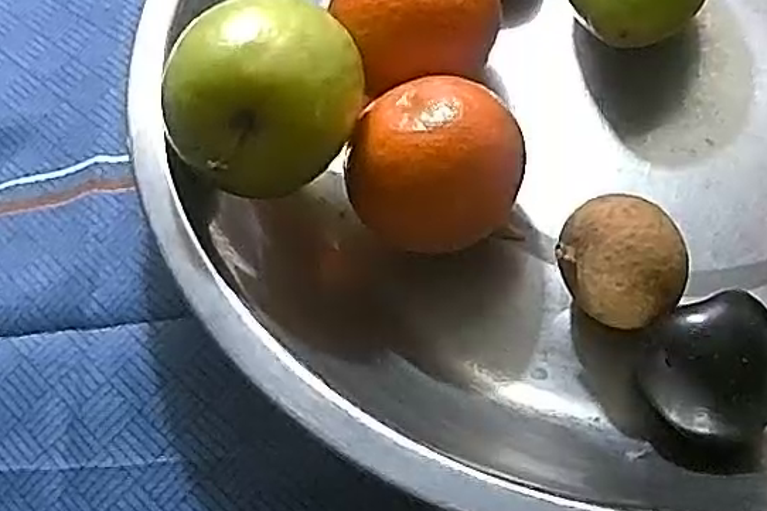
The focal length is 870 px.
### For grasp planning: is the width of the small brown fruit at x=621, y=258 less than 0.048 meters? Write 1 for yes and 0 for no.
1

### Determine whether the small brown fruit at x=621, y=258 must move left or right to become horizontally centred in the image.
left

